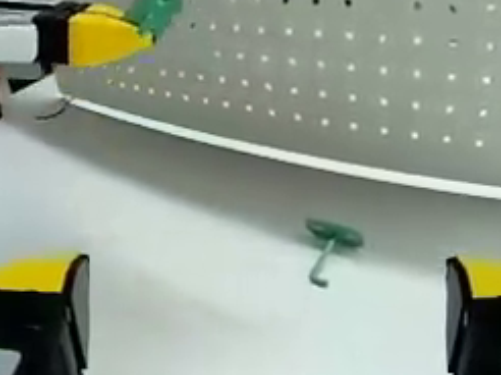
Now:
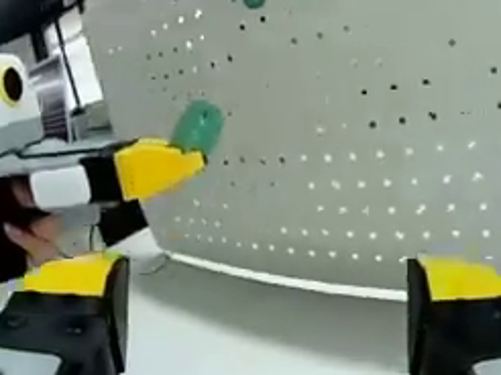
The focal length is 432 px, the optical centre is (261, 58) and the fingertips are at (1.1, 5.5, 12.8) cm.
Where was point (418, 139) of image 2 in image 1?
[328, 22]
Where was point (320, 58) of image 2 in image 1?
out of view
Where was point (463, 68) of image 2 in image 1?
out of view
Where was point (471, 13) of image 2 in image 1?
out of view
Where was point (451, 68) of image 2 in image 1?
out of view
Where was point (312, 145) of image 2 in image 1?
[223, 12]
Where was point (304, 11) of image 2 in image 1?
out of view
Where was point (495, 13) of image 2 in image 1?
out of view
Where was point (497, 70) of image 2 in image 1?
out of view
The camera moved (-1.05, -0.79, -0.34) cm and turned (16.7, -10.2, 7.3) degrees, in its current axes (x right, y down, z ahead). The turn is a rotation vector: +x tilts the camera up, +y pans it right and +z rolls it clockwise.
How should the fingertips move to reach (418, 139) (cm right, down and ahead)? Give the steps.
In image 1: (328, 22)
Lens distortion: too large to triangulate
Depth ≈ 30.9 cm
Right of the camera ≈ 12.0 cm
Down from the camera ≈ 6.1 cm
Offset = (right, down, depth) - fingertips = (12.0, 6.1, 30.9) - (1.1, 5.5, 12.8) = (10.9, 0.6, 18.1) cm
Between the fingers? no
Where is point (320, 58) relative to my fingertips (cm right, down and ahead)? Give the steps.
In image 1: out of view, so can't triangulate
Depth ≈ 34.8 cm
Right of the camera = (x - centre x) * depth / focal length = (320 - 261) * 34.8 / 432 = 4.8 cm
Down from the camera = (y - centre y) * depth / focal length = (58 - 58) * 34.8 / 432 = 0.0 cm
Offset = (right, down, depth) - fingertips = (4.8, 0.0, 34.8) - (1.1, 5.5, 12.8) = (3.7, -5.5, 22.0) cm
Between the fingers? no
